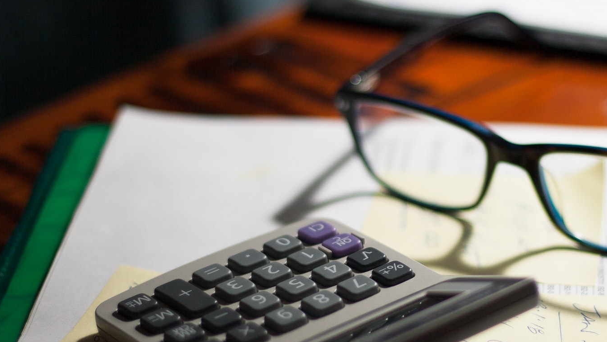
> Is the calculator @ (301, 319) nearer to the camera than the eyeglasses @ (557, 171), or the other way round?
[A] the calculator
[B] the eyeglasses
[A] the calculator
